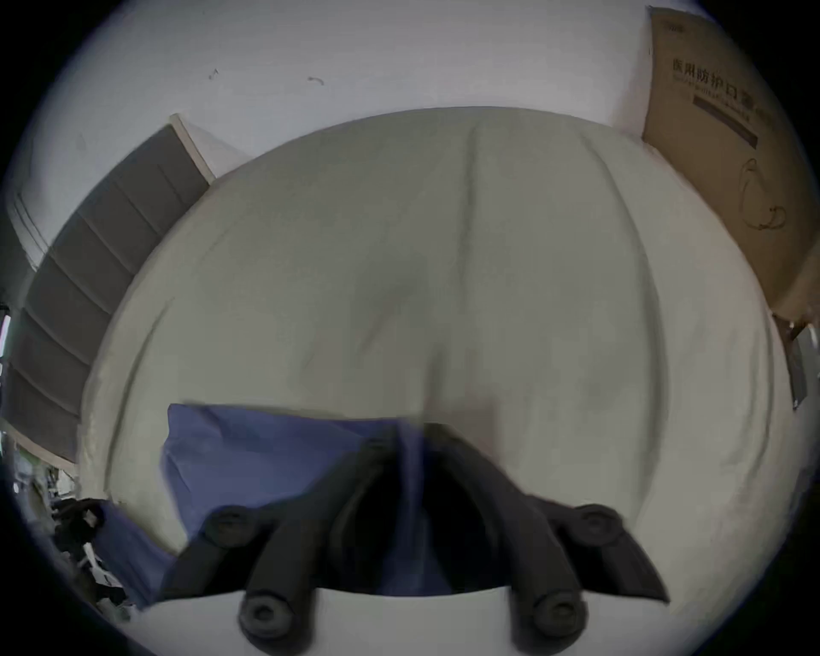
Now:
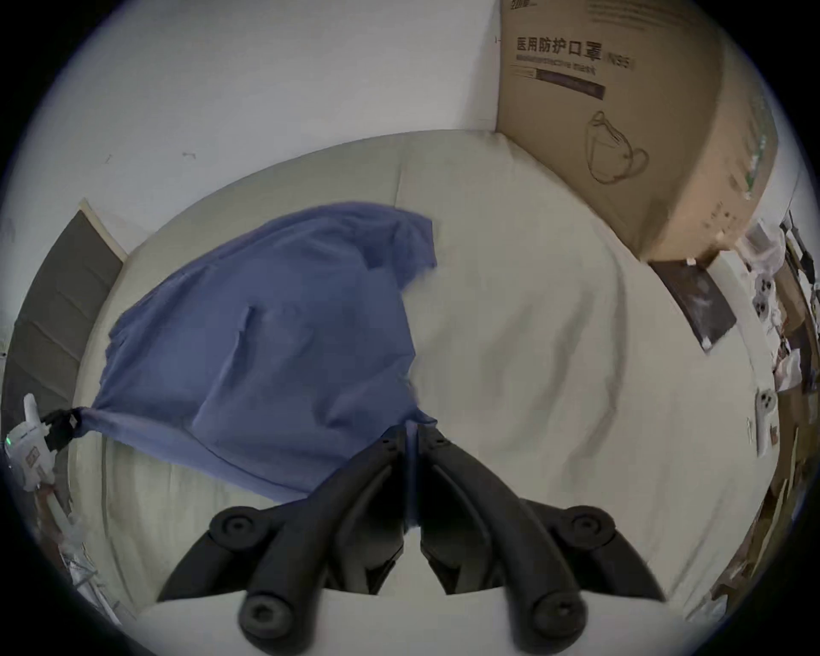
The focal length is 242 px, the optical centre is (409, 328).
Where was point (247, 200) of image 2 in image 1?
[387, 128]
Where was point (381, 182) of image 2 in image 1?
[575, 149]
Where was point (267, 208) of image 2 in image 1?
[428, 135]
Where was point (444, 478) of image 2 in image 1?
on the gripper
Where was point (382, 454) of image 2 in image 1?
on the gripper
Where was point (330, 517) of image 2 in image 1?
on the gripper
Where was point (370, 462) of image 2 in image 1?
on the gripper
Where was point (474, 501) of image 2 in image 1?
on the gripper
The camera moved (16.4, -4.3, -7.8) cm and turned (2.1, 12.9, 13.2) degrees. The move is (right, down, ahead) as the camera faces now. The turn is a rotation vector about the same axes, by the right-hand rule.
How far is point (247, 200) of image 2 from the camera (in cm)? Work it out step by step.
Match in image 1: (387, 128)
Lens distortion: too large to triangulate
Estimated depth: about 41.2 cm
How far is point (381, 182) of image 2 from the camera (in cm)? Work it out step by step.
Match in image 1: (575, 149)
Lens distortion: too large to triangulate
Estimated depth: about 36.0 cm
